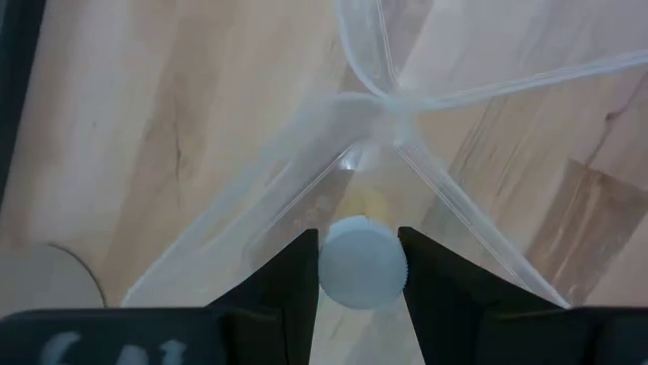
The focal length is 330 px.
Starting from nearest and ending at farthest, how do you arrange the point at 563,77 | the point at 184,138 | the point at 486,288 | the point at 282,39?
the point at 486,288, the point at 563,77, the point at 282,39, the point at 184,138

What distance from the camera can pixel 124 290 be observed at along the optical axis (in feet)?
0.726

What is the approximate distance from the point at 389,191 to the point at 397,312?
69 mm

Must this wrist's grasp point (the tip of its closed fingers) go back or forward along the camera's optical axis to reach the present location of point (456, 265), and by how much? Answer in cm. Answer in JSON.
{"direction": "back", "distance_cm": 3.4}

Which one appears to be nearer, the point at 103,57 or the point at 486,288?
the point at 486,288

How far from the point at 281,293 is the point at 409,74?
0.135 metres

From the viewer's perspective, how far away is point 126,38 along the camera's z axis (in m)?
0.193

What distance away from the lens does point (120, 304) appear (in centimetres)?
22.4

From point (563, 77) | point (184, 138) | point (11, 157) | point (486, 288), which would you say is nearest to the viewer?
point (486, 288)

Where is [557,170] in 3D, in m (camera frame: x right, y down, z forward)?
(0.110, -0.007, 0.156)

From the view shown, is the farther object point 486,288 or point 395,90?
point 395,90

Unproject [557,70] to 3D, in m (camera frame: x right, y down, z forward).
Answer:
(0.106, -0.053, 0.150)

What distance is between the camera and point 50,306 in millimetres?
215

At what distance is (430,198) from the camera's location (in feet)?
0.557

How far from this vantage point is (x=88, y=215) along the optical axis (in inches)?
8.60

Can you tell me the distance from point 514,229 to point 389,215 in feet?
0.205

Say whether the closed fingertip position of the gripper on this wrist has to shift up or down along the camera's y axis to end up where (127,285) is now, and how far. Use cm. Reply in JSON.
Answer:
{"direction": "down", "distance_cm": 4.8}

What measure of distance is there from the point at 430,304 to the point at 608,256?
135 mm

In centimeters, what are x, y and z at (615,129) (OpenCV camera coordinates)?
(13.2, -2.6, 14.8)

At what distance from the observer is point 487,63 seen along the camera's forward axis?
0.508 ft

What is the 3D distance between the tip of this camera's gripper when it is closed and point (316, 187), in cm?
7.7

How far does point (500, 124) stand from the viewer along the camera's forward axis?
158 mm

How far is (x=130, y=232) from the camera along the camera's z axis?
0.213m

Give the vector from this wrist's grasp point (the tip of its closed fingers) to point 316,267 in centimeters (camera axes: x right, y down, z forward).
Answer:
(-1.3, 0.3, -2.1)

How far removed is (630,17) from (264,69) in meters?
0.170

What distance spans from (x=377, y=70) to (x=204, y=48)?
99mm

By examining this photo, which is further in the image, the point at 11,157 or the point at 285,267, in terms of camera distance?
the point at 11,157
